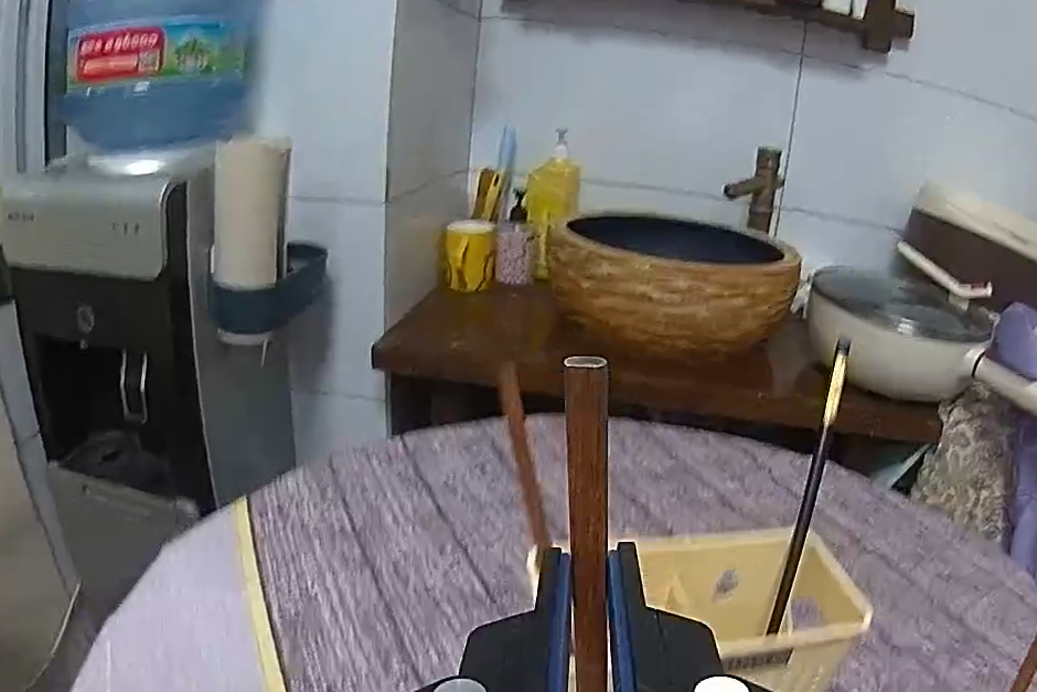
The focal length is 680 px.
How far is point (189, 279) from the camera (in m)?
0.666
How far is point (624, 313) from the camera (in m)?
0.877
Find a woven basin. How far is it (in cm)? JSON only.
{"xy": [673, 285], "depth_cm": 83.5}
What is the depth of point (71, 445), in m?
0.769
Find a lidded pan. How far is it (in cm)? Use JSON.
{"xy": [899, 337], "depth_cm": 79.7}
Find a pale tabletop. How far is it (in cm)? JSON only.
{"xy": [158, 675], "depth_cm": 34.0}
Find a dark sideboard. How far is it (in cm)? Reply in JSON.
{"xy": [698, 378], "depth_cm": 87.0}
